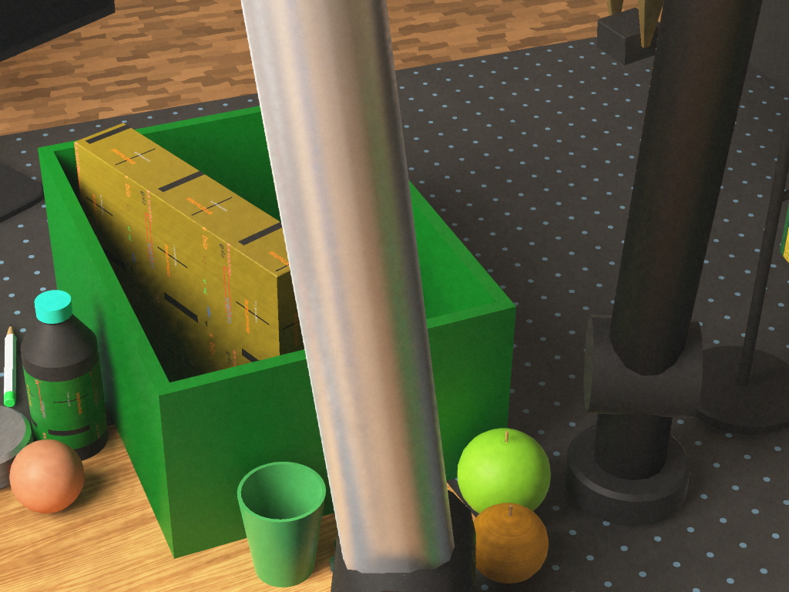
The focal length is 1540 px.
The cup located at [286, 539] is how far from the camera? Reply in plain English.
In camera coordinates, the cup located at [286, 539] has a depth of 1.18 m.
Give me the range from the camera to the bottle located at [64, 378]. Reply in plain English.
The camera is separated from the bottle located at [64, 378] by 1.29 m.
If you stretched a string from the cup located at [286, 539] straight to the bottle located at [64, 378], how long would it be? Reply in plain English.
The actual distance between the cup located at [286, 539] and the bottle located at [64, 378] is close to 0.25 m.
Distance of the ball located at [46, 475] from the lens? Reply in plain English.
The depth of the ball located at [46, 475] is 1.25 m.
